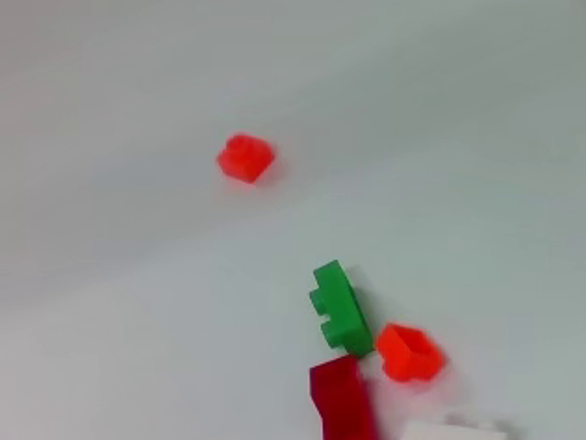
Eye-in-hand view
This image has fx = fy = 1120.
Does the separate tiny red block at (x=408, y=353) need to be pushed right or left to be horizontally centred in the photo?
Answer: left
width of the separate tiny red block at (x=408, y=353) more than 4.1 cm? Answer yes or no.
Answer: no
